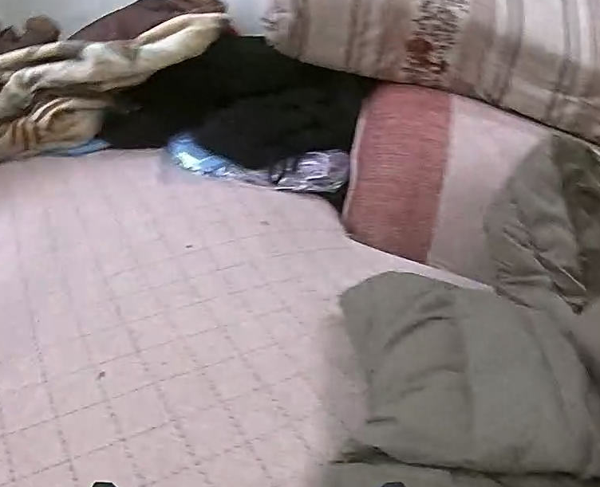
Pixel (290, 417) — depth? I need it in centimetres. 30.1cm.
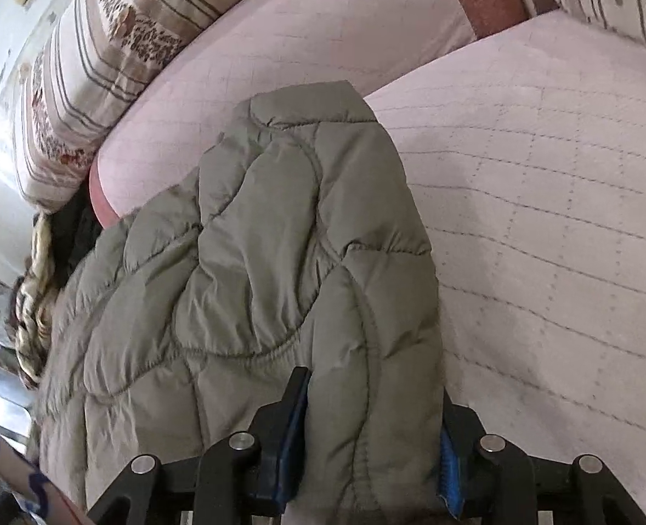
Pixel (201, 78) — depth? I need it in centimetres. 39.9cm.
